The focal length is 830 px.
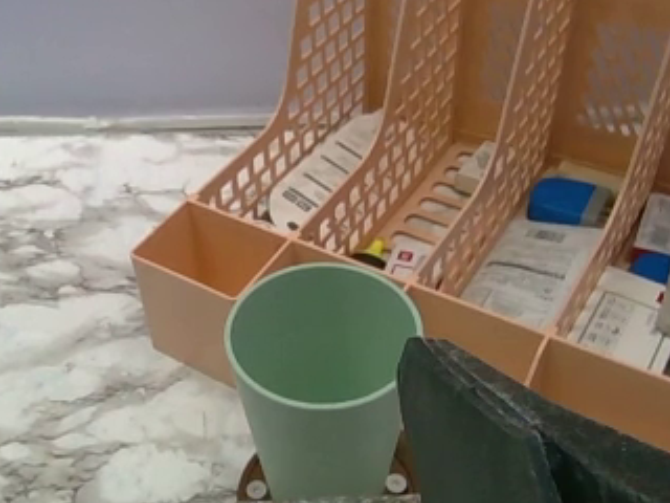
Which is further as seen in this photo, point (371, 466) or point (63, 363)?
point (63, 363)

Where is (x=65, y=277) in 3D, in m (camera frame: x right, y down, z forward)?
(-0.209, 0.020, 0.619)

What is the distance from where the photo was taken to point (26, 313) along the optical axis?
0.59 metres

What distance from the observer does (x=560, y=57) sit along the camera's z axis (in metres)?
0.61

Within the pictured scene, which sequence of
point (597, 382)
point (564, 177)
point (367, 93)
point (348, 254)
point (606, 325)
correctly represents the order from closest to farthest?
point (597, 382) → point (606, 325) → point (348, 254) → point (564, 177) → point (367, 93)

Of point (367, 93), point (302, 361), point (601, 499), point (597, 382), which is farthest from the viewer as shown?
point (367, 93)

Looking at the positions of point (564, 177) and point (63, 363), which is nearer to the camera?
point (63, 363)

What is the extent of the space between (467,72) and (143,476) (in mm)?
406

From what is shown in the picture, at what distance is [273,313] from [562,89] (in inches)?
13.77

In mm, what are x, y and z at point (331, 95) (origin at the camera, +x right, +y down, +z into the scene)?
(-4, -126, 677)

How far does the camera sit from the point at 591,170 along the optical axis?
0.67 meters

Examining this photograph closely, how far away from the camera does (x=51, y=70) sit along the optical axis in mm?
766

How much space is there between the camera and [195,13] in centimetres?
72.9

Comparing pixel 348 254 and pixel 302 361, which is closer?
pixel 302 361

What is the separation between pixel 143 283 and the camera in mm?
519

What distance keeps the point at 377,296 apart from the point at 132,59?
46.4 cm

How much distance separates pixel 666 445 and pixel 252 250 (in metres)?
0.26

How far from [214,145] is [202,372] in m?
0.27

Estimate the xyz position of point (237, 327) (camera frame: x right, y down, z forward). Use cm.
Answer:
(-4.5, 3.5, 37.8)

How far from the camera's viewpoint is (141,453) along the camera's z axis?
0.50 metres

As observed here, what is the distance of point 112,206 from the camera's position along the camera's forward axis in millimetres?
684

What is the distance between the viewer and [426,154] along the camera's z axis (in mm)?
681

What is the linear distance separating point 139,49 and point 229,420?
393 mm
